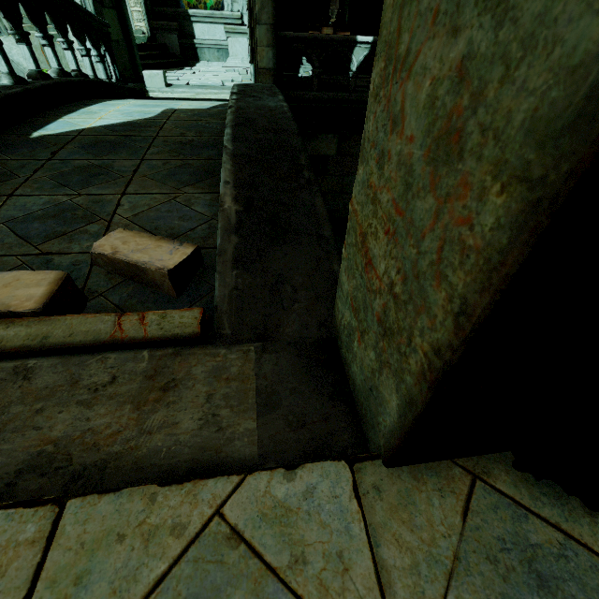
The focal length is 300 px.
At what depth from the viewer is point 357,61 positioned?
802 centimetres

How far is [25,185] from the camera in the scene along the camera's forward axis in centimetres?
271

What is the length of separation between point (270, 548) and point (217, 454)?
15.3 inches

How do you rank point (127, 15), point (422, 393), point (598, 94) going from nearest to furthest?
1. point (598, 94)
2. point (422, 393)
3. point (127, 15)

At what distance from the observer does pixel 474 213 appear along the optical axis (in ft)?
1.74

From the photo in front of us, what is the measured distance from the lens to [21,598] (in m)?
0.76

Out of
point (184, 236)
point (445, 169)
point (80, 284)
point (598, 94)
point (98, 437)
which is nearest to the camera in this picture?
point (598, 94)

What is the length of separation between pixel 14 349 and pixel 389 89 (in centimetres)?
189

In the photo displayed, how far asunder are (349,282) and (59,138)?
4256 millimetres

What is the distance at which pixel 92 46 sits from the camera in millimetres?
6418

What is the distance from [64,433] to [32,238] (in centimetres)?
184

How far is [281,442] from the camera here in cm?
117

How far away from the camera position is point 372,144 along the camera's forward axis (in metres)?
0.95

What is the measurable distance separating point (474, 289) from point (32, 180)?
148 inches

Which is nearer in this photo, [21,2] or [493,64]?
[493,64]

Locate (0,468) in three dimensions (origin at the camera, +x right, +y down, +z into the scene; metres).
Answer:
(-1.06, 0.60, 1.06)

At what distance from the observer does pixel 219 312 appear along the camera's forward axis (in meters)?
1.62

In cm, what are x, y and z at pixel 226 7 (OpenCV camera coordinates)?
(-276, -1099, 1126)

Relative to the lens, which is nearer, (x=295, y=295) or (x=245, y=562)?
(x=245, y=562)

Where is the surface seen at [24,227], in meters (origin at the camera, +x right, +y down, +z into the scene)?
(-2.13, -0.56, 2.32)

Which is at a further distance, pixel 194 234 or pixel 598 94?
pixel 194 234

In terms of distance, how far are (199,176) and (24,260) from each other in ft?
5.33

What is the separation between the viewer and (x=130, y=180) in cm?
289
